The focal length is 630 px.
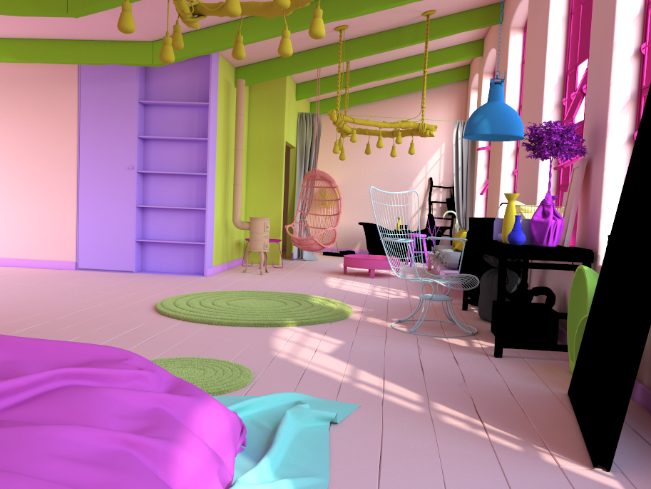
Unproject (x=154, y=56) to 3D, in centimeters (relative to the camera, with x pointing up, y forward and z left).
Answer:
(228, 776, 208)

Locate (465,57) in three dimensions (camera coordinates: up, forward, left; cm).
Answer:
(334, 1129, -250)

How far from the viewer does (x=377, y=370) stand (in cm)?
408

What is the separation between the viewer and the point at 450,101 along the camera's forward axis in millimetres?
13508

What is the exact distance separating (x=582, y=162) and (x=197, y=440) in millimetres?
3718

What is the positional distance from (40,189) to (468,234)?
233 inches

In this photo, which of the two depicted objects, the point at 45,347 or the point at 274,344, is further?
the point at 274,344

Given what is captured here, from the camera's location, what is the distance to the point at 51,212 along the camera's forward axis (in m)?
8.85

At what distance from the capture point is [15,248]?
894 centimetres

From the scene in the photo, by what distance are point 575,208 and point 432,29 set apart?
17.9ft

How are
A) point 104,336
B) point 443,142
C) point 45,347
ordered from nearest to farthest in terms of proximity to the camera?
point 45,347 < point 104,336 < point 443,142

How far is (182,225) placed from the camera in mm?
8907

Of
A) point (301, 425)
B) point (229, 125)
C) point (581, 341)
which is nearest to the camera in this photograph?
point (301, 425)

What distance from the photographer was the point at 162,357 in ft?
13.8

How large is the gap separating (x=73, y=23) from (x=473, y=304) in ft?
17.9

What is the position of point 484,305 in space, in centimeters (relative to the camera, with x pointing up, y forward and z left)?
(-58, 602, -153)

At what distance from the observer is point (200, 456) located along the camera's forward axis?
2.07 metres

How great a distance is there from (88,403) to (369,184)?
473 inches

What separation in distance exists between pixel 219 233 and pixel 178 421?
7.12 metres

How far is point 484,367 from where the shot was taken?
4.24m

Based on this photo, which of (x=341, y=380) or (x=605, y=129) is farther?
(x=605, y=129)

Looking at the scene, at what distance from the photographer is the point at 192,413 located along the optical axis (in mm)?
2387

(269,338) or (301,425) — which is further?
(269,338)
